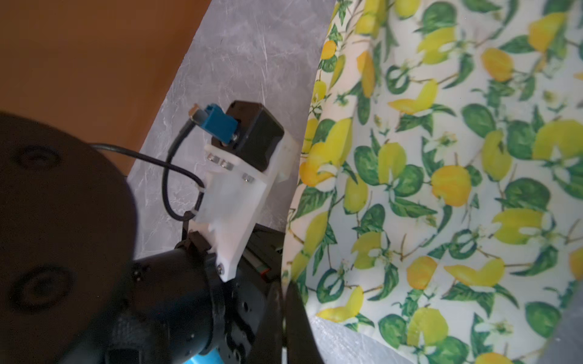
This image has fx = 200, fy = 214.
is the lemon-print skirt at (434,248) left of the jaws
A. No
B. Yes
A
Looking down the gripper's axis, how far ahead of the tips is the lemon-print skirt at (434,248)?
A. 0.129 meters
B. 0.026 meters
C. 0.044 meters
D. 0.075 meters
C
